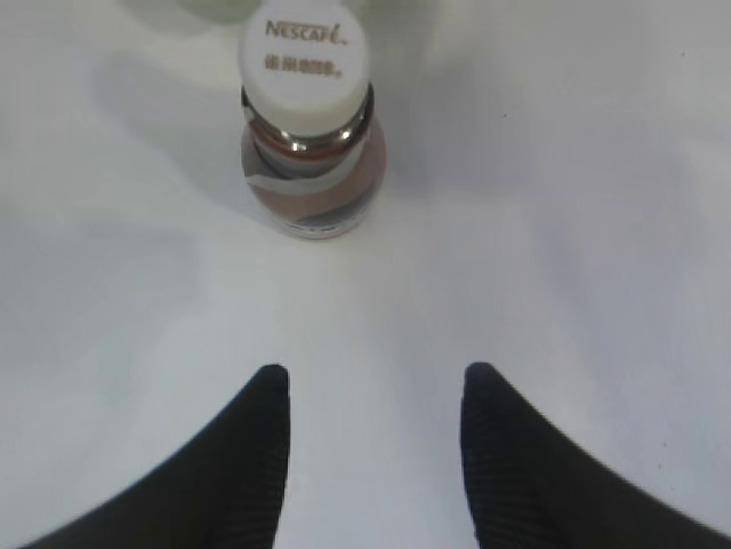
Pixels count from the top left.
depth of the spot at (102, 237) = 29 centimeters
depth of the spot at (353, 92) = 14 centimeters
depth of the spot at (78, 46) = 30 centimeters
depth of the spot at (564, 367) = 30 centimeters
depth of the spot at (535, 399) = 30 centimeters
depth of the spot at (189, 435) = 28 centimeters
